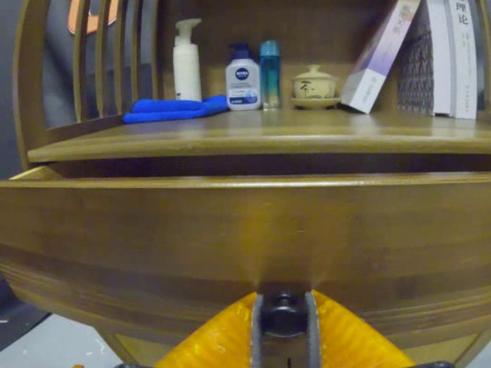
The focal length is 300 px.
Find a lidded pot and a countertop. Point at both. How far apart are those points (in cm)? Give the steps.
Lidded pot: pixel (315, 84), depth ≈ 43.8 cm
Countertop: pixel (294, 138), depth ≈ 20.3 cm
Difference in the image plane ≈ 15.2 cm
Depth difference = 43.8 - 20.3 = 23.5 cm
Total distance = √(difference in the image plane² + depth difference²) = √(15.2² + 23.5²) = 28.0 cm
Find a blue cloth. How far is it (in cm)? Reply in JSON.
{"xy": [174, 110], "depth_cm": 40.0}
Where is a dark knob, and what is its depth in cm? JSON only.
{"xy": [284, 313], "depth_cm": 12.9}
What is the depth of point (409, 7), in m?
0.31
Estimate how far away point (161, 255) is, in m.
0.15
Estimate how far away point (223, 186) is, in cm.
13.5
